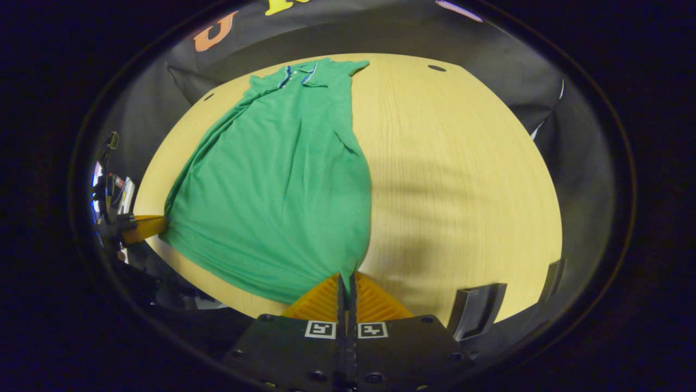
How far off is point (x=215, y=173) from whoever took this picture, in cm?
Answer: 19.4 cm
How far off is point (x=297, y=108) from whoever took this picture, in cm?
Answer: 23.2 cm
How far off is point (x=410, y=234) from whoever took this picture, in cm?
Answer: 15.0 cm
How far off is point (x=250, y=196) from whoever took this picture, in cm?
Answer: 17.6 cm
